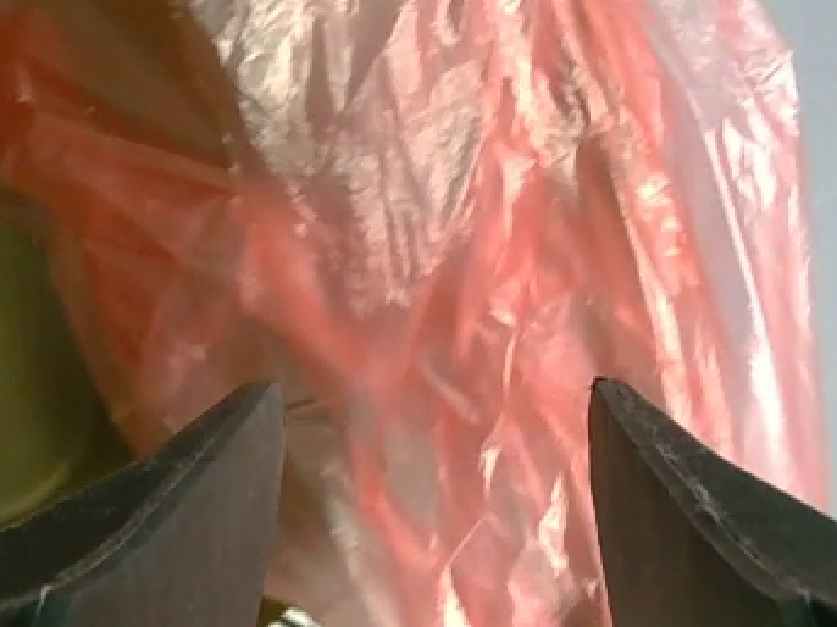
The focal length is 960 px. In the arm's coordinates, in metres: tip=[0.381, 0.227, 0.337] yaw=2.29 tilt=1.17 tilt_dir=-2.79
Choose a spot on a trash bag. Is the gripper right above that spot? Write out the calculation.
Trash bag: at (325, 3)
Going straight down, the gripper lands at: (322, 404)
Error right in the picture ≈ -0.012 m
Error up in the picture ≈ 0.067 m
Picture right, in the arm's axes = (cos(yaw), sin(yaw)) = (cos(2.29), sin(2.29)) = (-0.659, 0.752)
Picture up, in the arm's axes = (-sin(yaw), cos(yaw)) = (-0.752, -0.659)
Move = error right × picture right + error up × picture up = -0.012 × (-0.659, 0.752) + 0.067 × (-0.752, -0.659) = (-0.042, -0.053) m
Goal = tip + move = (0.381, 0.227) + (-0.042, -0.053) = (0.339, 0.174) m
Length of the move = √((-0.042)² + (-0.053)²) = 0.068 m
Lined up (within 0.02 m)? 0.068 ≥ 0.02, so no
